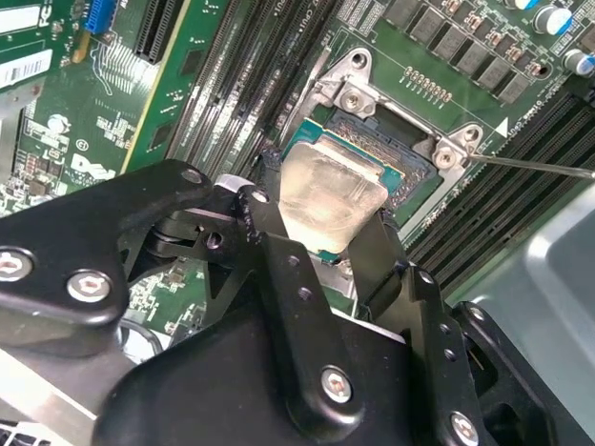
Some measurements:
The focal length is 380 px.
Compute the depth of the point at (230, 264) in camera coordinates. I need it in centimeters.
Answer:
around 10.8 centimeters
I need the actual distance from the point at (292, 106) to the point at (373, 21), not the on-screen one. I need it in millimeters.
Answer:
around 41 millimeters
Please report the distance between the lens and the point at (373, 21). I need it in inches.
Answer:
around 5.2 inches
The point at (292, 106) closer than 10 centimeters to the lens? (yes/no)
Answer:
no
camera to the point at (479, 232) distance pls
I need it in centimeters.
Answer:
around 18.0 centimeters
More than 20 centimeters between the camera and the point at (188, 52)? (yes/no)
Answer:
no
